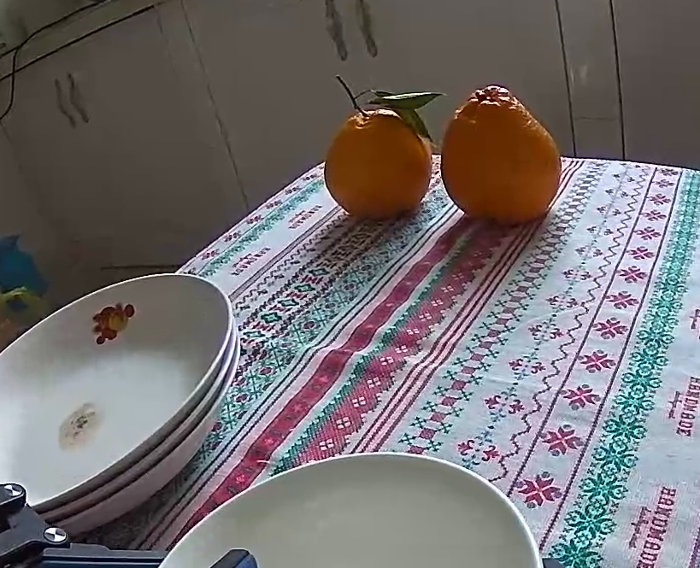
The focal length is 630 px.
pixel (182, 438) observed depth (centimetres): 25.2
the tabletop located at (586, 347) depth estimate (centimetres): 29.8
